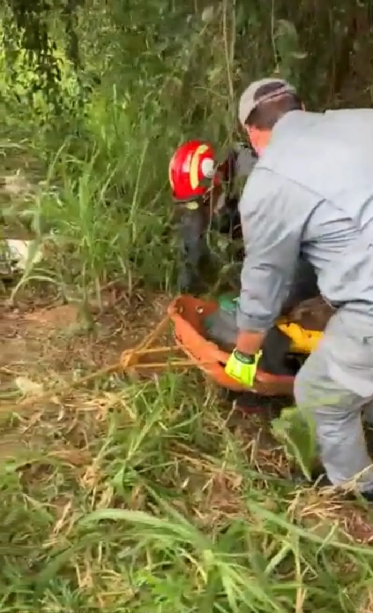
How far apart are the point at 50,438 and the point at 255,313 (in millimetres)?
764

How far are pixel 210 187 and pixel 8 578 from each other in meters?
1.58

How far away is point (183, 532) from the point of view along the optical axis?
2451 mm

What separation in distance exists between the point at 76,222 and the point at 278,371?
1051 mm

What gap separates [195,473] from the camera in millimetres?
2812

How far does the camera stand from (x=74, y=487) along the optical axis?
2719 millimetres

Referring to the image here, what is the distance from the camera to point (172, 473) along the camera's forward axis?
110 inches

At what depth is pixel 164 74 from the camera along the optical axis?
11.9ft

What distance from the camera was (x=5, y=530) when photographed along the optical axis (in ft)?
8.37

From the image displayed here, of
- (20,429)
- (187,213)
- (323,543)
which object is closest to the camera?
(323,543)

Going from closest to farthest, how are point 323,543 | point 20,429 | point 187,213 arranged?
1. point 323,543
2. point 20,429
3. point 187,213

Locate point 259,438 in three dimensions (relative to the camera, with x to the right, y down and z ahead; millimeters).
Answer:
(225, 409, 2982)

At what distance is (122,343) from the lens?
3414 millimetres

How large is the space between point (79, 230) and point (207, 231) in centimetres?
49

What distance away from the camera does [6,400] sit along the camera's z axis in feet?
10.1

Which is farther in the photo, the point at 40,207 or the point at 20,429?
the point at 40,207

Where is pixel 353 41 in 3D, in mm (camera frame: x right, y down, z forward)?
(649, -1031, 3736)

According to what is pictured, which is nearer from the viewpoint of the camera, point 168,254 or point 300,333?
point 300,333

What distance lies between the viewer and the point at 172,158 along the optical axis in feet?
11.4

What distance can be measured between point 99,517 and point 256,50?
1.79m

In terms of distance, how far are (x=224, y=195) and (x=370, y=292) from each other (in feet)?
3.59

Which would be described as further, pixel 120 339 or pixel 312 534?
pixel 120 339

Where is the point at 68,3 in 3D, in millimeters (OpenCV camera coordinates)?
(-477, -1229, 3895)
